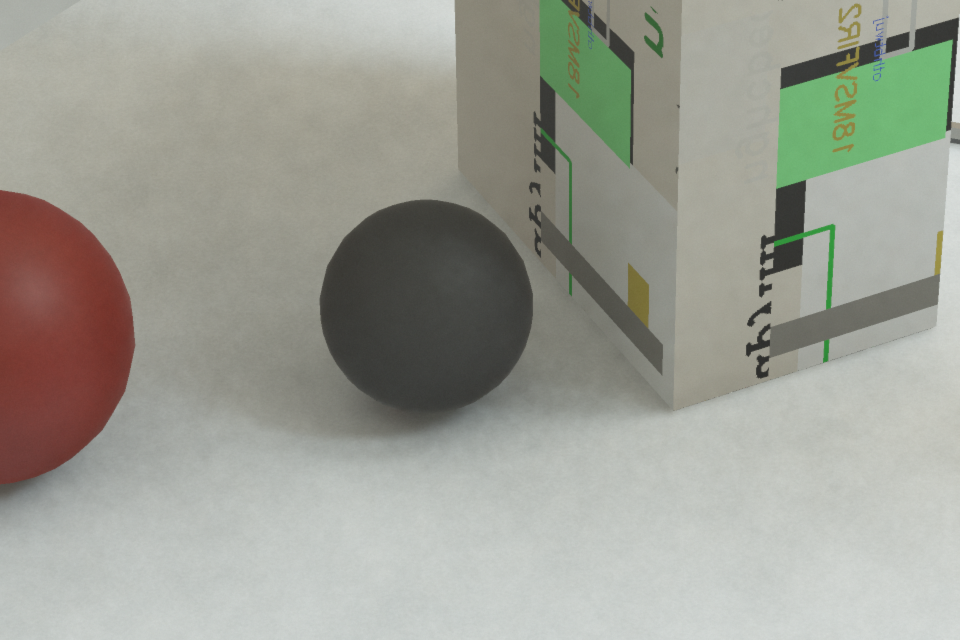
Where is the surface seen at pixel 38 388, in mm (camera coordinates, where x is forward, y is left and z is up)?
(676, 83, -13)

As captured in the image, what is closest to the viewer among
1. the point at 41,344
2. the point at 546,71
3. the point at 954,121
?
the point at 41,344

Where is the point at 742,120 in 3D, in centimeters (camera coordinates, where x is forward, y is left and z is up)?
(68.9, -5.0, 3.8)

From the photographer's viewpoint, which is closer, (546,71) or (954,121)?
(546,71)

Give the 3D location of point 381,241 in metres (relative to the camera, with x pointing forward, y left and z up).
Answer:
(0.703, 0.019, 0.015)

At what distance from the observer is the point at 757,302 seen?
0.72 meters

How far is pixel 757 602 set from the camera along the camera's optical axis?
67.7 centimetres

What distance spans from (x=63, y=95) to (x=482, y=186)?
0.348 ft

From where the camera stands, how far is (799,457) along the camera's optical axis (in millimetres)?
712

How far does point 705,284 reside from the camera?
0.71m

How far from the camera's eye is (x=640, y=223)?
0.71 metres

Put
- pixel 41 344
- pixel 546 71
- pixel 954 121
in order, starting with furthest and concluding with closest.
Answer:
pixel 954 121, pixel 546 71, pixel 41 344

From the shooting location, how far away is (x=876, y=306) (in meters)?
0.73

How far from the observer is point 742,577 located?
682 mm

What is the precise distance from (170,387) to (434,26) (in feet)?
0.49

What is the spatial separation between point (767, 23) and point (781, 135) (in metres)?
0.03

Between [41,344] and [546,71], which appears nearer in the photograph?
[41,344]

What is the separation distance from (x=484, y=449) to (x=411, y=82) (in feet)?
0.45

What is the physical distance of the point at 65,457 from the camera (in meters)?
0.69

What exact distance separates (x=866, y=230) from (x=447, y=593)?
0.382ft

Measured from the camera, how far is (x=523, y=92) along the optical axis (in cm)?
74.8

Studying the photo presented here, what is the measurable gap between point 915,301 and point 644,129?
0.255 feet
